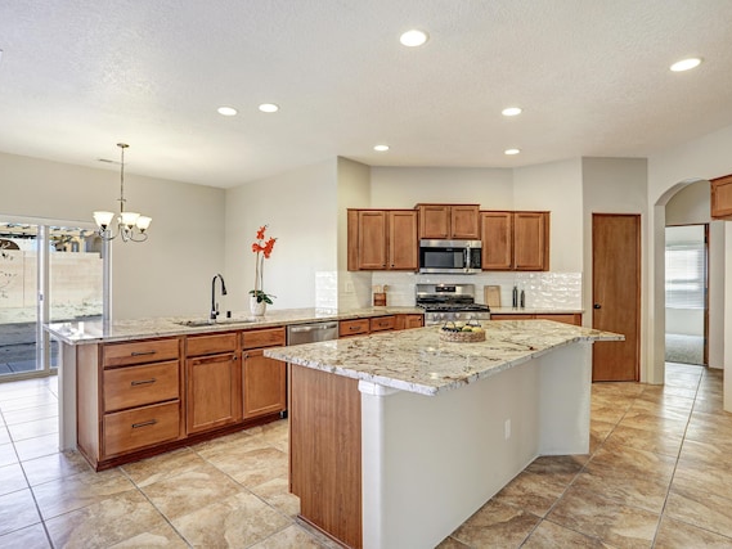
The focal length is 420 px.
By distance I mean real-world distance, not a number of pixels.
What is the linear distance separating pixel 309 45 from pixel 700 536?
3.39m

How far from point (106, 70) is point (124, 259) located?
3.52 meters

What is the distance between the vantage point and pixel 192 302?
649 centimetres

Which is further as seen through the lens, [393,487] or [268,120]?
[268,120]

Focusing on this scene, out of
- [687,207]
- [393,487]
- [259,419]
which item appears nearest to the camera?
[393,487]

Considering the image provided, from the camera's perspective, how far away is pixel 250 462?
291cm

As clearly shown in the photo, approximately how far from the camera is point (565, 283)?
521cm

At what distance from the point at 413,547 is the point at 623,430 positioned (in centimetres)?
253

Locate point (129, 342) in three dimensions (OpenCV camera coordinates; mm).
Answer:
(-1631, 469, 2864)

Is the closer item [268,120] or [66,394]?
[66,394]

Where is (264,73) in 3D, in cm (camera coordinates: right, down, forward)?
(-71, -141, 294)

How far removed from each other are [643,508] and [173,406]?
305cm

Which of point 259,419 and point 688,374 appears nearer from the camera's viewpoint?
point 259,419

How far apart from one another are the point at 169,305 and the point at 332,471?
5.09 metres

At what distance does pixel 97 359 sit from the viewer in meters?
2.72

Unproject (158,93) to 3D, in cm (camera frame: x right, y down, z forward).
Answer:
(-160, -140, 322)

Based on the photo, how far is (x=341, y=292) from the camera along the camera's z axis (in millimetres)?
5085

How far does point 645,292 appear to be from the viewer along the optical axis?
506 cm

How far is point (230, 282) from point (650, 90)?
227 inches

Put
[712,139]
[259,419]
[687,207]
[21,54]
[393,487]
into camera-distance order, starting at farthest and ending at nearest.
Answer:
[687,207]
[712,139]
[259,419]
[21,54]
[393,487]

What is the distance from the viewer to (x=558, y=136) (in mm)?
4354

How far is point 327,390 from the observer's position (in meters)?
2.02

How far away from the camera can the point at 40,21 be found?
7.59 ft
